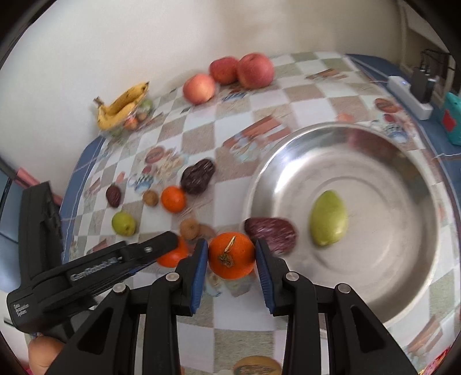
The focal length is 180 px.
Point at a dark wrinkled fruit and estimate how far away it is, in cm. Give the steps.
Pixel: (196, 177)
Edges: (188, 193), (205, 158)
Apparent size = √((205 − 188)² + (193 − 158)²) = 39 px
Actual size ≈ 5.2 cm
Distance from the camera = focal length × actual size ÷ apparent size = 180 × 5.2 ÷ 39 = 24.0 cm
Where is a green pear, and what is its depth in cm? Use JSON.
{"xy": [328, 215], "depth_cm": 14.2}
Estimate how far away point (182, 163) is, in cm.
28.2
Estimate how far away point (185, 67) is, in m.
0.398
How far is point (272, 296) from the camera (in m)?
0.070
